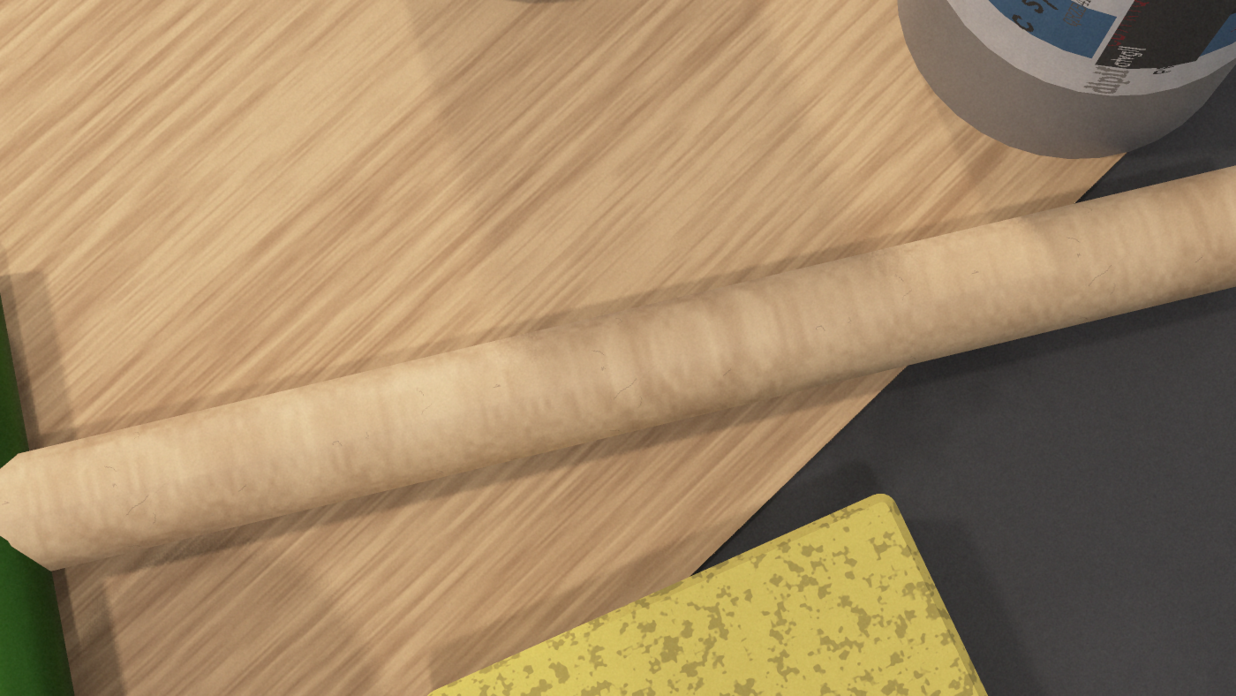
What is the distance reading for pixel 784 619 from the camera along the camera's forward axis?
407 millimetres

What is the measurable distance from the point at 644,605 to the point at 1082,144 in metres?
0.139

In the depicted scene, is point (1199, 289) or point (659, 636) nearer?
point (659, 636)

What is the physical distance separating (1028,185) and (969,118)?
1.9 centimetres

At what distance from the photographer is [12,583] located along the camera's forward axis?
41.7cm

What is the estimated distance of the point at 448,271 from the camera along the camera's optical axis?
0.456m

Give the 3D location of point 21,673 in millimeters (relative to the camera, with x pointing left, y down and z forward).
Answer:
(115, 63, 412)

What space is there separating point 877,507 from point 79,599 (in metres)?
0.164

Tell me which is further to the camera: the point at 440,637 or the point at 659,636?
the point at 440,637

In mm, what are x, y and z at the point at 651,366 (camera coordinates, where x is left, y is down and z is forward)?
(-7, 4, 426)

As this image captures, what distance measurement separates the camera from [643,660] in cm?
40.5

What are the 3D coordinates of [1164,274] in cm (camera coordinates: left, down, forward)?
(-11.1, -1.5, 43.4)

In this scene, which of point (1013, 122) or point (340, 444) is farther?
point (1013, 122)

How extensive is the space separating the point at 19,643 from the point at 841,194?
7.59 inches

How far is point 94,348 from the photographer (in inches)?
17.80

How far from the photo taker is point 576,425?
428mm

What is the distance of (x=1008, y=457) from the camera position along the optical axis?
0.449 m

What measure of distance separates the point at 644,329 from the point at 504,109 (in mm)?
67

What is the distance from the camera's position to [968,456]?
1.475 ft

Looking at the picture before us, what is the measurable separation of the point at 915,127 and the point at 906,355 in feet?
0.191

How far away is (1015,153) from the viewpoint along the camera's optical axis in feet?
1.519
